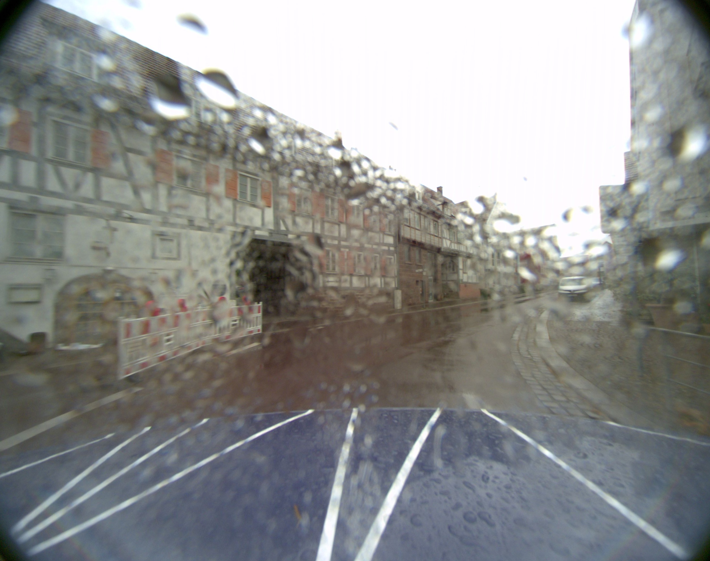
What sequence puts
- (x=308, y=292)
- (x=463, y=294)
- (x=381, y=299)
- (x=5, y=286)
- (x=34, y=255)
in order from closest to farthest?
(x=5, y=286)
(x=34, y=255)
(x=308, y=292)
(x=381, y=299)
(x=463, y=294)

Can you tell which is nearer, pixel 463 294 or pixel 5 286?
pixel 5 286

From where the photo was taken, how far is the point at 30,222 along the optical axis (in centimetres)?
665

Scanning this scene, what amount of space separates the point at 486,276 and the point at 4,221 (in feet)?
108

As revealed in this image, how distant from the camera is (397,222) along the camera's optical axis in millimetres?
16667

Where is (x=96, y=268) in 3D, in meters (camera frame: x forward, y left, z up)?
(7.19, 7.51, 0.42)

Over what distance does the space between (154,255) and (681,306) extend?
1518 cm

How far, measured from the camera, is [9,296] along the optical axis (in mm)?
6176

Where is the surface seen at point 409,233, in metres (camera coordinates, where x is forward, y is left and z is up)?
(17.67, -3.76, 3.50)

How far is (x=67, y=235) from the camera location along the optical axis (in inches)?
270

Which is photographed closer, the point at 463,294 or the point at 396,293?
the point at 396,293

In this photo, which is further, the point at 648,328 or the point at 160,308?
the point at 160,308

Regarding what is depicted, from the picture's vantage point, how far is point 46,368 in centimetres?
532

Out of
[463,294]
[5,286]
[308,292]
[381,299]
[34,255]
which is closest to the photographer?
[5,286]

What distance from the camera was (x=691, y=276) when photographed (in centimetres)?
608

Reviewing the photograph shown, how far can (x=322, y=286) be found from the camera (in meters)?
12.4

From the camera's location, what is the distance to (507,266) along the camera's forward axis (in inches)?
1456

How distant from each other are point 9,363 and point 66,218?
3804mm

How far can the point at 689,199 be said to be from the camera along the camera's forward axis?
6.49 meters

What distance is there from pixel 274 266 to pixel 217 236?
6.22 m

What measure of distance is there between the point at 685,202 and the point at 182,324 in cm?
1285

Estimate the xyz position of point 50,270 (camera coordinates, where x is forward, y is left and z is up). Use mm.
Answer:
(6640, 8151, 338)

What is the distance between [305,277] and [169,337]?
25.4 ft
